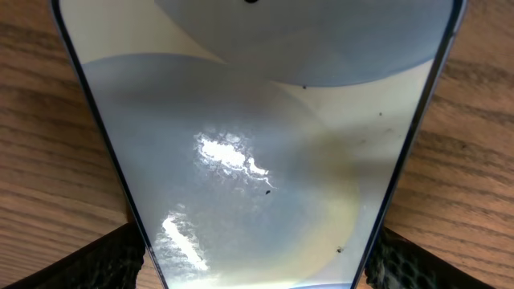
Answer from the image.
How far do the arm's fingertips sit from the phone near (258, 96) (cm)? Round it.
6
